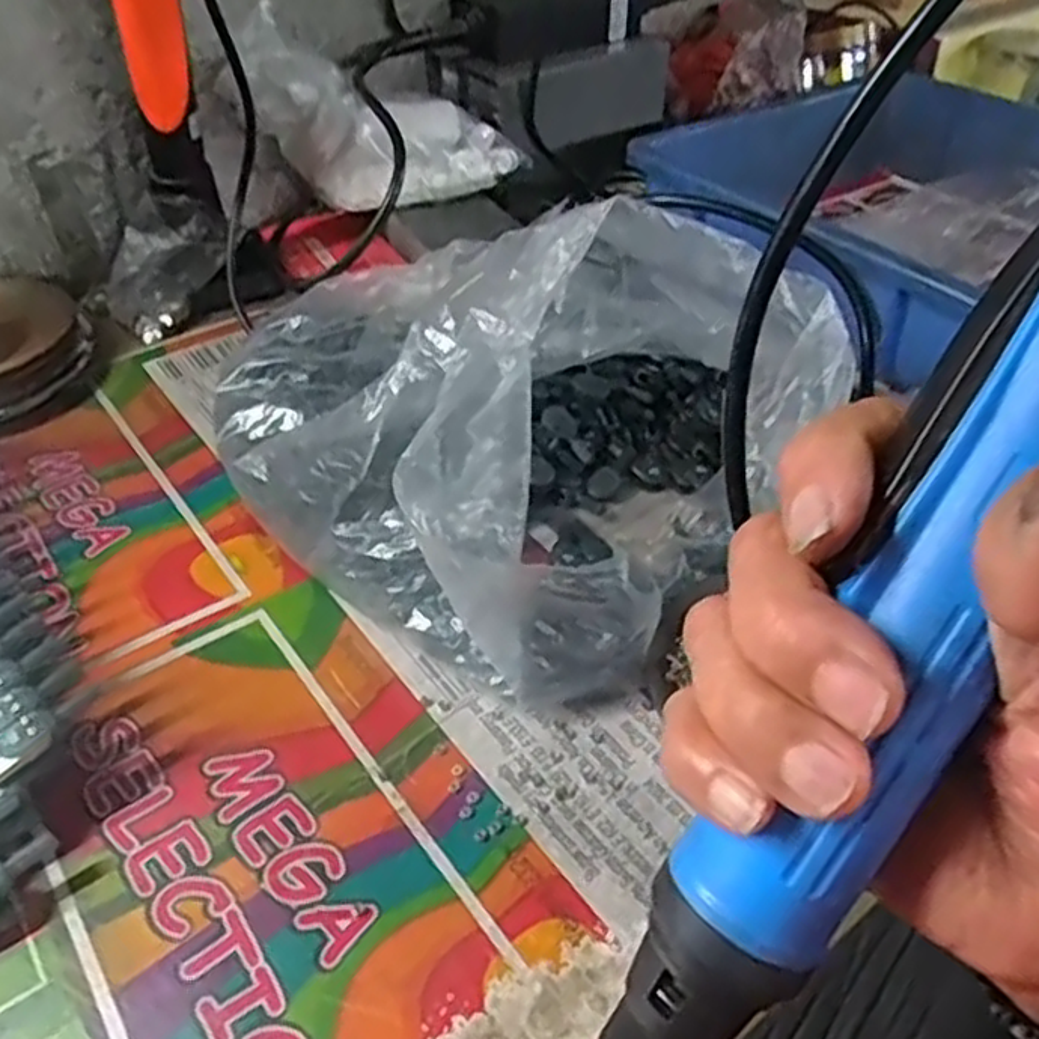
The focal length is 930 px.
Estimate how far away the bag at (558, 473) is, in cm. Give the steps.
Opposite edges: (665, 210), (369, 618)
Physical span ≈ 23.0 cm
Span in pixels = sqrt((665 - 369)^2 + (618 - 210)^2) = 504 px
Distance from the camera = focal length * physical span / span in pixels = 930 * 23.0 / 504 = 42.4 cm
